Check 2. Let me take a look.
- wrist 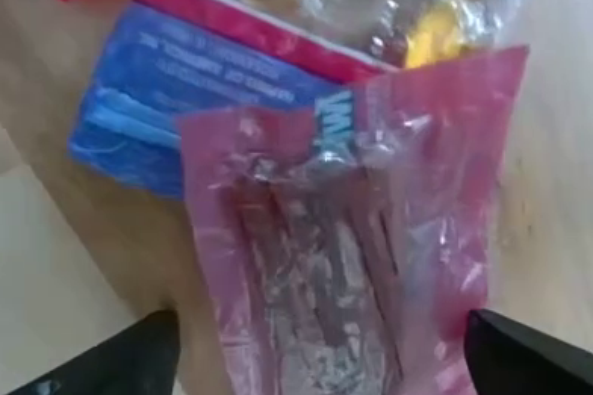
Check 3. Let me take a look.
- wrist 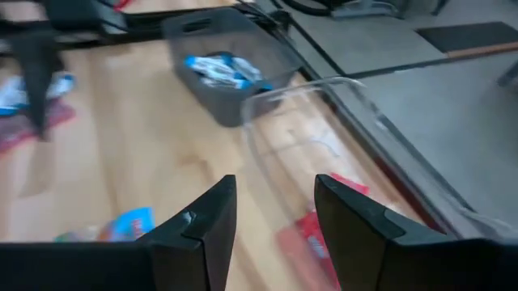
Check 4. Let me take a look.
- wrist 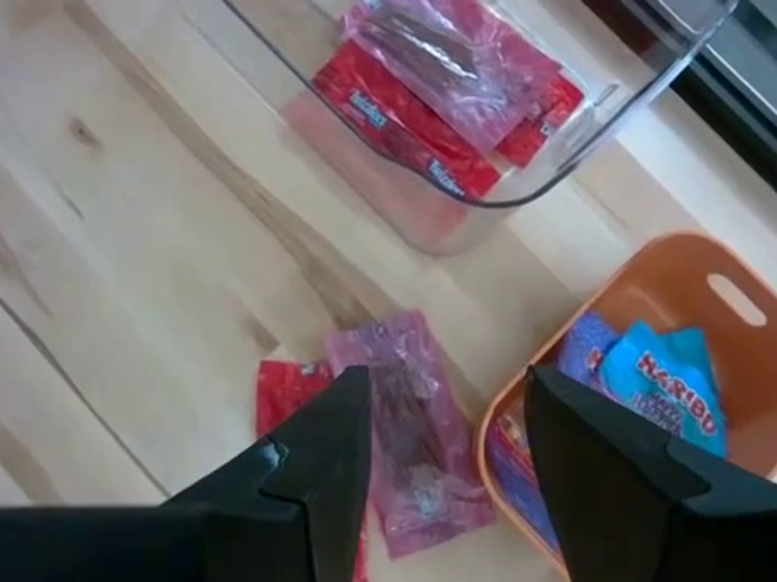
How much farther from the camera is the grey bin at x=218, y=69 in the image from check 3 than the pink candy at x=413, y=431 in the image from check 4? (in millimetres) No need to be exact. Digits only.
172
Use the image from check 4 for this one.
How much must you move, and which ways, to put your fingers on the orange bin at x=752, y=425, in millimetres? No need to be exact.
right by 152, down by 91 and forward by 128
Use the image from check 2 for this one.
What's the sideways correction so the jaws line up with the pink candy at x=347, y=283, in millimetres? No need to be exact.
right by 1
